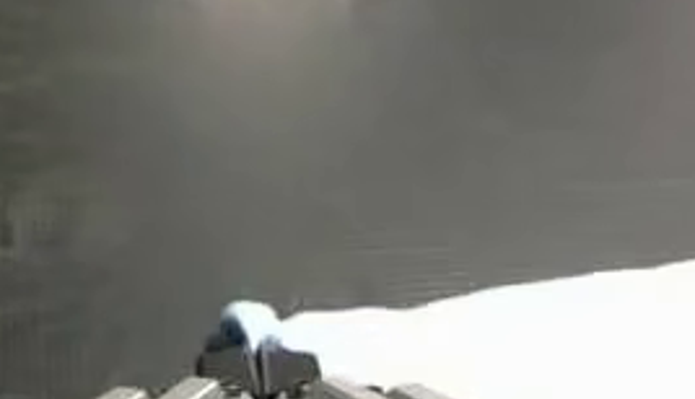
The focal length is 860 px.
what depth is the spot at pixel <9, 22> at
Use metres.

0.309

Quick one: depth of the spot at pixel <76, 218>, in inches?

9.9

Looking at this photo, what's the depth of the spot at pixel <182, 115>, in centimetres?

29.2

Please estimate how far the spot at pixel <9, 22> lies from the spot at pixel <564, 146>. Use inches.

8.3

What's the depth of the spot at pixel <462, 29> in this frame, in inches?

14.3

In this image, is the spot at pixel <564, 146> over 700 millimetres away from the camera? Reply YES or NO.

NO

